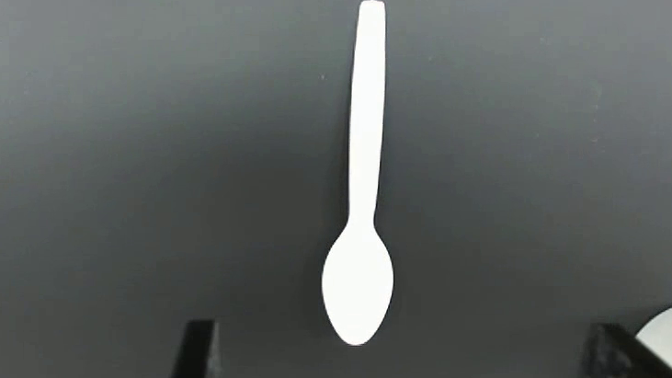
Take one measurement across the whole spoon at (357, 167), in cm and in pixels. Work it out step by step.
Actual span ~ 14.4 cm
Edge pixels: (357, 21), (357, 345)
Span in pixels = 345 - 21 = 324 px
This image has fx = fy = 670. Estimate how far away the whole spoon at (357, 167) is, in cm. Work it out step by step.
Depth = focal length * actual span / span in pixels = 670 * 14.4 / 324 = 29.8 cm
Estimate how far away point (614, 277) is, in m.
0.316
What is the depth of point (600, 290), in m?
0.318
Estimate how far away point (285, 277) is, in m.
0.312
